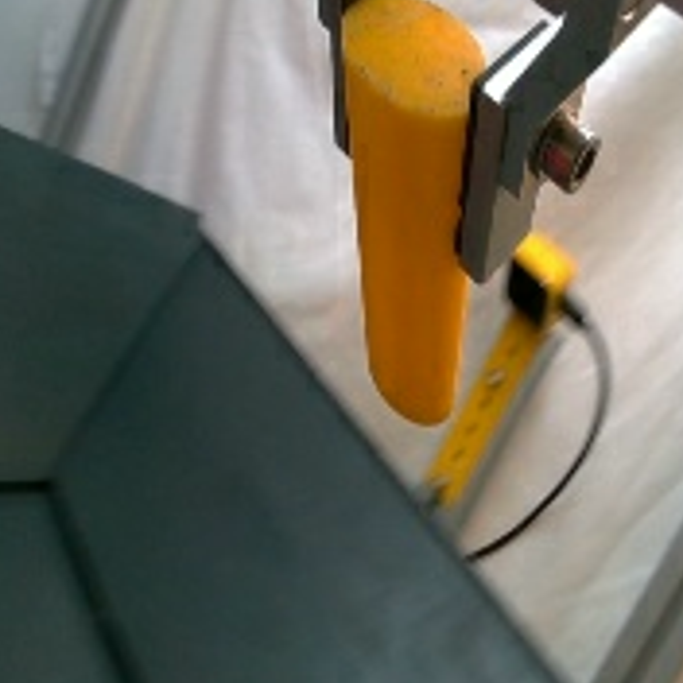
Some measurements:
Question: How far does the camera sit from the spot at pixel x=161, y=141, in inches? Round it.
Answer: 33 in.

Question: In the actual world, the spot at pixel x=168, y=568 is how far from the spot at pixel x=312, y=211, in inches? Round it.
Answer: Around 13 in.

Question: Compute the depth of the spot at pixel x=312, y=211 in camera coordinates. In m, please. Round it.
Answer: It's about 0.65 m away.

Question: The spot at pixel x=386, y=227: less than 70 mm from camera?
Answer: No

